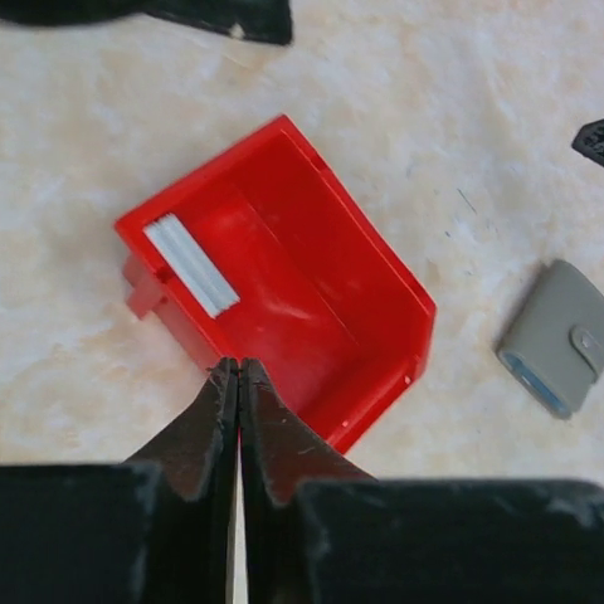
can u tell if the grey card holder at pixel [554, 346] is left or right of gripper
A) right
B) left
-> A) right
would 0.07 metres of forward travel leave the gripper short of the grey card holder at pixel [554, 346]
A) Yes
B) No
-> A) Yes
